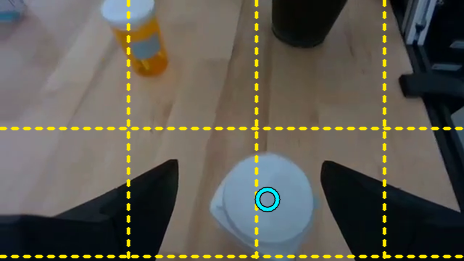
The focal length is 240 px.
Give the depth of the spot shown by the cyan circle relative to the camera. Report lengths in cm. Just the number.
10
